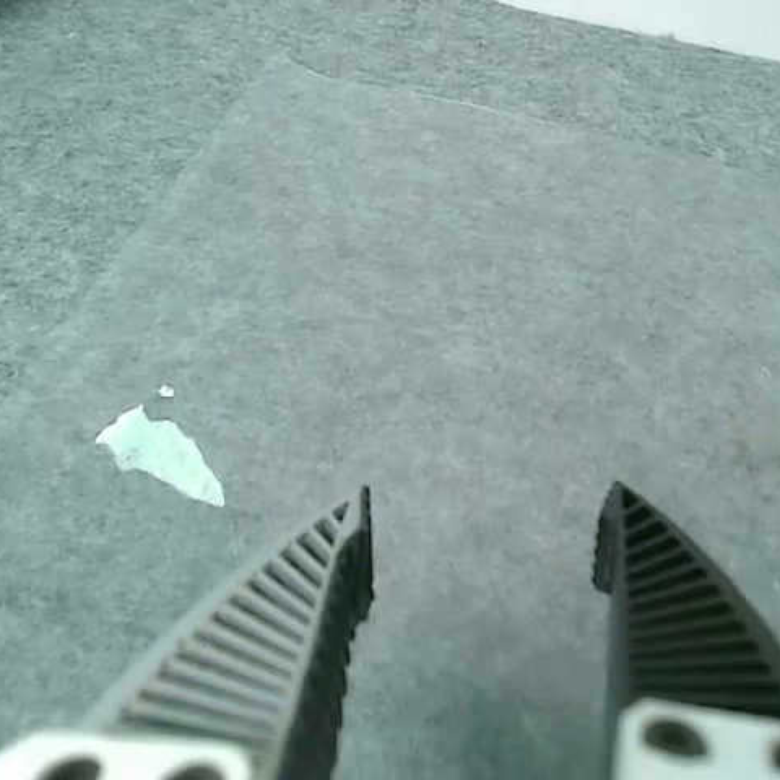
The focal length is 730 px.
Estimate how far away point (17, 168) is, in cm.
29.2
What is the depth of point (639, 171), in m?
0.33
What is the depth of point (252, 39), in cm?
36.5
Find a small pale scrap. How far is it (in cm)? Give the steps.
Location: (160, 454)
Opposite edges: (156, 478), (181, 430)
Apparent size = sqrt((181 - 156)^2 + (478 - 430)^2) = 54 px
Real size ≈ 1.6 cm
Distance from the camera = focal length * real size / apparent size = 730 * 1.6 / 54 = 21.6 cm
